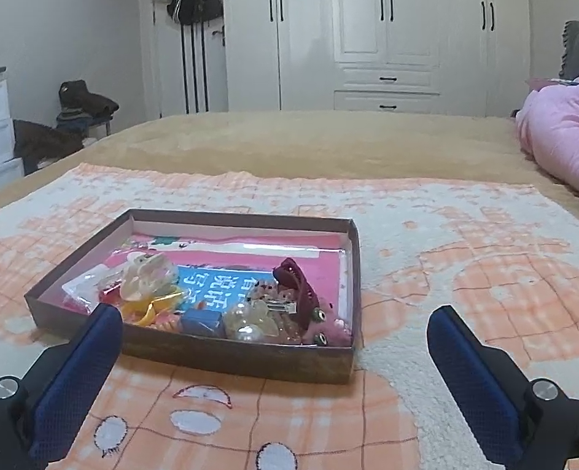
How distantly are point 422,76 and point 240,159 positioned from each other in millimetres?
2137

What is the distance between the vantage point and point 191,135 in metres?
1.19

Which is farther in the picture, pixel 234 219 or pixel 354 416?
pixel 234 219

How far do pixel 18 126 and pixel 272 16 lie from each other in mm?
1871

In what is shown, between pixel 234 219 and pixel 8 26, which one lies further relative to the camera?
pixel 8 26

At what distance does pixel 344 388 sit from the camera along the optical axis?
26.4 centimetres

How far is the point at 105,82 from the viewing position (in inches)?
102.14

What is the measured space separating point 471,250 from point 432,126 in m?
1.05

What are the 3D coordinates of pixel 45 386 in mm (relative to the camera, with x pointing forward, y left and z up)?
(65, 53, -34)

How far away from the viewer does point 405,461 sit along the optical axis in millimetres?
194

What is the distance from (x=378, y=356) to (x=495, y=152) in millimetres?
912

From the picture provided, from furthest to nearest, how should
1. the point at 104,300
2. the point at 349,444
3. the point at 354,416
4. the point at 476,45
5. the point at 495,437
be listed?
the point at 476,45
the point at 104,300
the point at 354,416
the point at 349,444
the point at 495,437

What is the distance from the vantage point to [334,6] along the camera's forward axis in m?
2.31

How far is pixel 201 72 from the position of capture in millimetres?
3110

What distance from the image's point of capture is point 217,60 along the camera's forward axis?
3.03m

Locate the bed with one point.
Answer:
[316, 145]

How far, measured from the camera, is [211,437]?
220mm

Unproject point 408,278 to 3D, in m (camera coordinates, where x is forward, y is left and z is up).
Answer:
(0.385, -0.125, -0.047)
